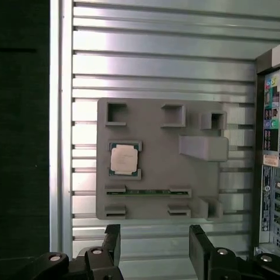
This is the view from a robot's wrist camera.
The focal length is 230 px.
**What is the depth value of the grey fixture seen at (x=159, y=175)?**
40 centimetres

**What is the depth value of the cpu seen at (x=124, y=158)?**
38 centimetres

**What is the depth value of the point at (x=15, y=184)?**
118 centimetres

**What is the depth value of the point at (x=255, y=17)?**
42 centimetres

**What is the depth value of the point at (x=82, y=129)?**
40 centimetres

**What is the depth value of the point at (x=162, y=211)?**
41 centimetres

